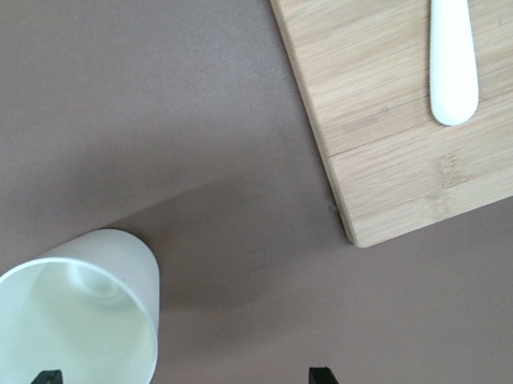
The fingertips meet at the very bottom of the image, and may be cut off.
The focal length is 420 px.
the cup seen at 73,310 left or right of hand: Left
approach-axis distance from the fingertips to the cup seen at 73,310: 0.08 meters
